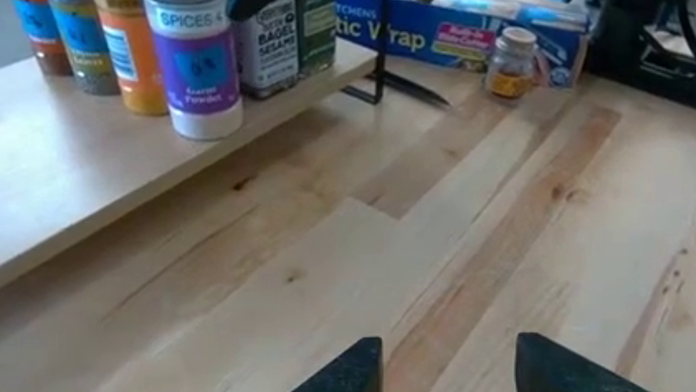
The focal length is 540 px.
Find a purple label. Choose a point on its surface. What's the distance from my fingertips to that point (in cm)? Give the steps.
Where the fingertips would meet: pixel (443, 361), depth ≈ 11.0 cm
Purple label: pixel (197, 58), depth ≈ 31.0 cm
Forward = object depth - fingertip depth = 31.0 - 11.0 = 20.0 cm
Right of the fingertips ≈ -12.5 cm
Down from the fingertips ≈ -14.1 cm
Distance = √(forward² + right² + down²) = √(20.0² + (-12.5)² + (-14.1)²) = 27.5 cm
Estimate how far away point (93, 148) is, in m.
0.337
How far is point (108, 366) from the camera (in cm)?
28.1
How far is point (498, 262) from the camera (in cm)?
35.7
